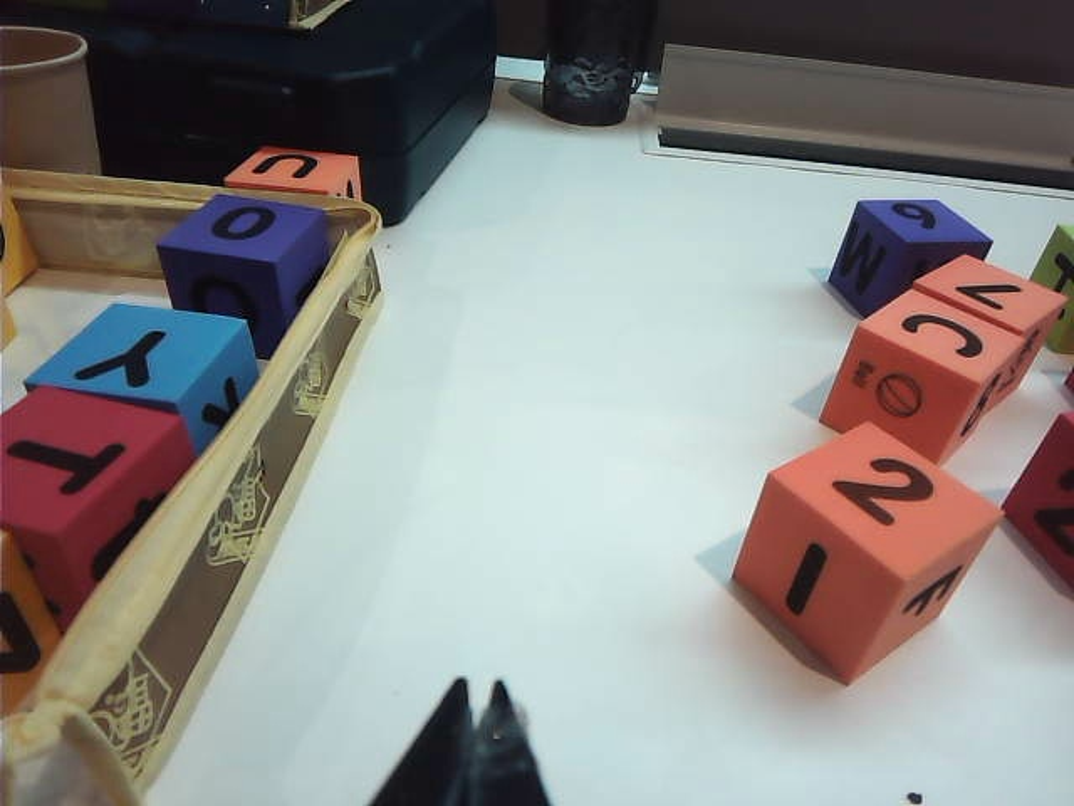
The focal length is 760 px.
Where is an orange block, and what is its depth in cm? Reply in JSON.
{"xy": [866, 536], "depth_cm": 21.6}
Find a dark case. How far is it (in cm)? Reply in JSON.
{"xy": [386, 84], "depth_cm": 40.4}
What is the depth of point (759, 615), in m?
0.253
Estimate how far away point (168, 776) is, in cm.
19.7
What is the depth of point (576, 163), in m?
0.563
